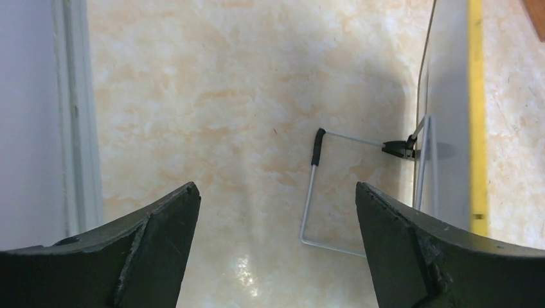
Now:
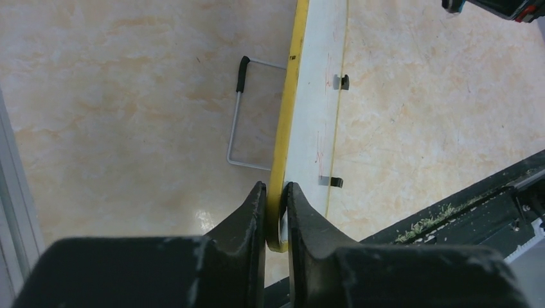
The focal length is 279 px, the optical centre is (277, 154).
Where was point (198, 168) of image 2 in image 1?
[268, 245]
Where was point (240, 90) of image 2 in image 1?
[315, 163]
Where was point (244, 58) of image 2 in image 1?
[320, 129]
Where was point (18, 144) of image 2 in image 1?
[105, 212]
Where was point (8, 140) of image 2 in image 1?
[97, 207]
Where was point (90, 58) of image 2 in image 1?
[176, 129]
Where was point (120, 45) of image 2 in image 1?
[204, 116]
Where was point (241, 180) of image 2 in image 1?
[311, 261]
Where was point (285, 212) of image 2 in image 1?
moved
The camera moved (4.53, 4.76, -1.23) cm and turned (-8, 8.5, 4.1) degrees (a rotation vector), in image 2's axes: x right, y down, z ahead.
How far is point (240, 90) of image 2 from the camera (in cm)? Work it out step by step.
In image 1: (315, 163)
Lens distortion: small
With the camera's turn undone = (315, 163) rotated by (8, -8.5, -4.1) degrees = (273, 123)
Shift in x = 273 − 240 = 33 px
Pixels from centre = 273 − 277 = -4 px
Depth = (focal length × move right − pixels from centre × move ahead) ÷ shift = (279 × 4.53 − (-4) × (-1.23)) ÷ 33 = (1263.87 − 4.92) ÷ 33 = 1258.95 ÷ 33 = 38.1 cm
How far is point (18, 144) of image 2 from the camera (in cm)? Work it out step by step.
In image 1: (105, 212)
Lens distortion: small
With the camera's turn undone = (105, 212) rotated by (8, -8.5, -4.1) degrees = (51, 191)
Shift in y = 191 − 144 = 47 px
Pixels from centre = 191 − 154 = 37 px
Depth = (focal length × move down − pixels from centre × move ahead) ÷ shift = (279 × 4.76 − 37 × (-1.23)) ÷ 47 = (1328.04 − (-45.51)) ÷ 47 = 1373.55 ÷ 47 = 29.2 cm
